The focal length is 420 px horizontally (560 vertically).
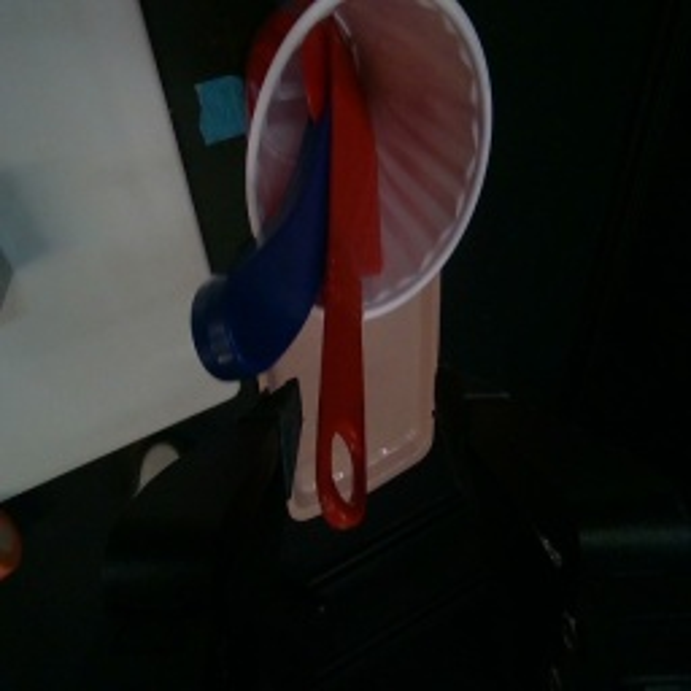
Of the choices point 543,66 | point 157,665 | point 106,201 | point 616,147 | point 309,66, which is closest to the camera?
point 157,665

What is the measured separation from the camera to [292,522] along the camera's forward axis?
1.249ft

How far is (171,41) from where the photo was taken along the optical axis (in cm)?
19.7

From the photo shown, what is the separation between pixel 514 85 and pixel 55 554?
399mm

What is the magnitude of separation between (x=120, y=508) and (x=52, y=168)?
182 millimetres

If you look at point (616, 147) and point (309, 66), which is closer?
point (309, 66)

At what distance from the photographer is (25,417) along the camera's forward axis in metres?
0.243

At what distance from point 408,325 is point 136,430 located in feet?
0.668

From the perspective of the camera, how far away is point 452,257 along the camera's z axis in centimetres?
32.7

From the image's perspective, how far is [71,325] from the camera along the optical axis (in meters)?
0.232

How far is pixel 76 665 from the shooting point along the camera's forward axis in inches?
13.73

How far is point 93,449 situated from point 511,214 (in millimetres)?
327

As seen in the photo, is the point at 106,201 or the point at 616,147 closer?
the point at 106,201

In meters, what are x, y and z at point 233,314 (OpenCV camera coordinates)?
(-0.031, -0.006, 0.114)

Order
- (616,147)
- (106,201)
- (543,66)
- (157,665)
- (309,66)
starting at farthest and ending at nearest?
(616,147) > (543,66) > (106,201) > (309,66) > (157,665)

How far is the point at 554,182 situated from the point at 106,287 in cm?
32.6

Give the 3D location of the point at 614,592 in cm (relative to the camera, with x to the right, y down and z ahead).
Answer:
(4.4, 3.0, 6.9)

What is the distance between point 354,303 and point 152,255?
139 millimetres

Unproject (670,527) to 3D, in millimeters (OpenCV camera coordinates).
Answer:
(54, 23, 71)

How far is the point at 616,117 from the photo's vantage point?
0.334 m

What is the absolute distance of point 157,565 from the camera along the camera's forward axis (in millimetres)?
70

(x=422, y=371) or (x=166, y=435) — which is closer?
(x=166, y=435)

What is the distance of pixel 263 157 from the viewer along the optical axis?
0.140m
